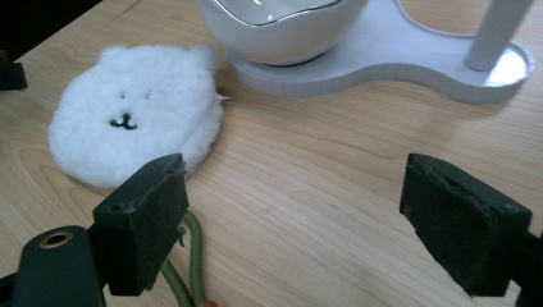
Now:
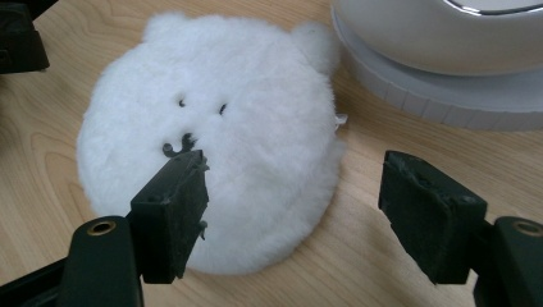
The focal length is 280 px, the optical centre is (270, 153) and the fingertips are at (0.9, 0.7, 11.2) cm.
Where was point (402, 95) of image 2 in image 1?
[259, 81]
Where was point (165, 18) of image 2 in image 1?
[112, 49]
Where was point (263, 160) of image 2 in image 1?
[170, 116]
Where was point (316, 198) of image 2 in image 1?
[204, 136]
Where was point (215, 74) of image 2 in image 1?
[144, 77]
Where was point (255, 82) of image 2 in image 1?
[167, 77]
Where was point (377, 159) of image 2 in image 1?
[248, 119]
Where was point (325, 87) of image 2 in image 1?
[208, 76]
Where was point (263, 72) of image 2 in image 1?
[171, 70]
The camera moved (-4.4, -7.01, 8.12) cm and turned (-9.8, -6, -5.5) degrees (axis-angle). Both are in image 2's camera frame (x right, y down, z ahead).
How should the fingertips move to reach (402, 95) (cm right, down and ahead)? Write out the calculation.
In image 1: (259, 81)
Lens distortion: small
With the camera's turn undone = (259, 81) rotated by (9.8, 6, 5.5) degrees = (298, 27)
Parallax in x = 298 - 402 = -104 px
Pixels from centre = 298 - 270 = 28 px
Depth = (focal length * move right - pixels from centre * move ahead) / parallax = (280 * (-4.4) - 28 * 8.12) / (-104) = (-1232 - 227.36) / (-104) = -1459.36 / (-104) = 14.0 cm
Right of the camera = (x - centre x) * depth / focal length = (402 - 270) * 14.0 / 280 = 6.6 cm
Down from the camera = (y - centre y) * depth / focal length = (95 - 153) * 14.0 / 280 = -2.9 cm
Offset = (right, down, depth) - fingertips = (6.6, -2.9, 14.0) - (0.9, 0.7, 11.2) = (5.7, -3.6, 2.8) cm
Between the fingers? no
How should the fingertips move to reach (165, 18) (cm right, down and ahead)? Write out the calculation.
In image 1: (112, 49)
Lens distortion: small
With the camera's turn undone = (112, 49) rotated by (9.8, 6, 5.5) degrees = (150, -17)
Parallax in y = -17 - 18 = -35 px
Pixels from centre = -17 - 153 = -170 px
Depth = (focal length * move down - pixels from centre * move ahead) / parallax = (280 * (-7.01) - (-170) * 8.12) / (-35) = (-1962.8 - (-1380.4)) / (-35) = -582.4 / (-35) = 16.6 cm
Right of the camera = (x - centre x) * depth / focal length = (165 - 270) * 16.6 / 280 = -6.2 cm
Down from the camera = (y - centre y) * depth / focal length = (18 - 153) * 16.6 / 280 = -8.0 cm
Offset = (right, down, depth) - fingertips = (-6.2, -8.0, 16.6) - (0.9, 0.7, 11.2) = (-7.1, -8.7, 5.4) cm
Between the fingers? no
